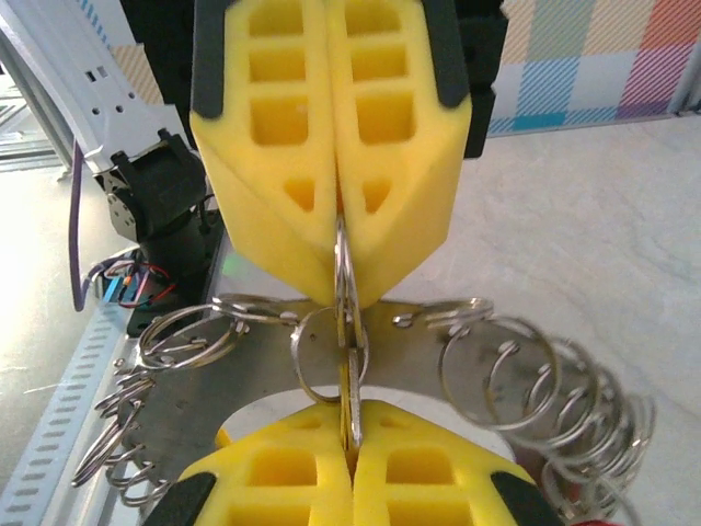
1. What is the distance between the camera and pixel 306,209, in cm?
7.3
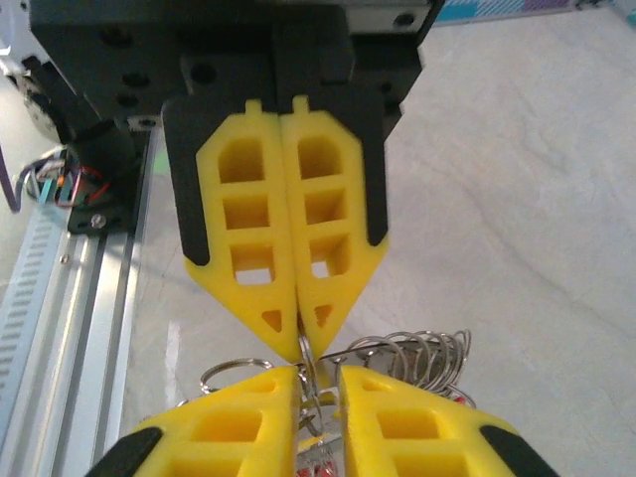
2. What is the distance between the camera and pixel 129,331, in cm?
34.7
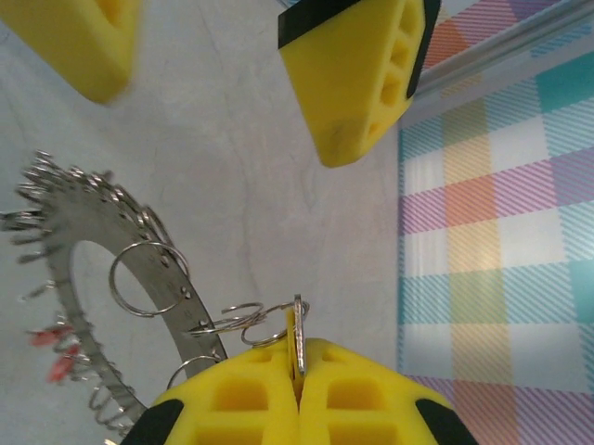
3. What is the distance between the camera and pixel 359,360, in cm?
7.8
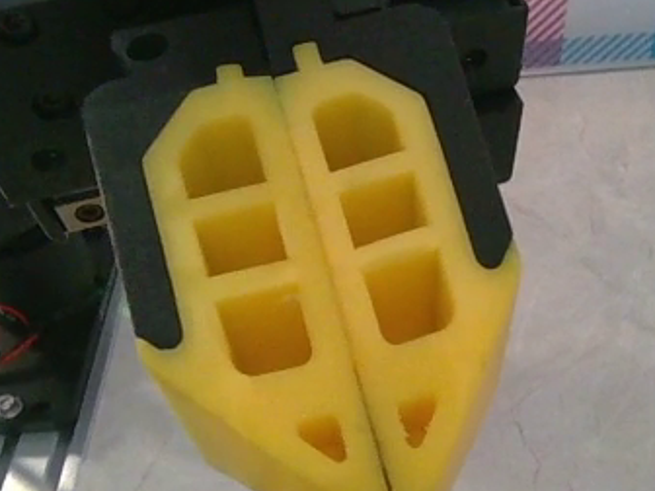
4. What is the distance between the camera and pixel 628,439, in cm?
38.0
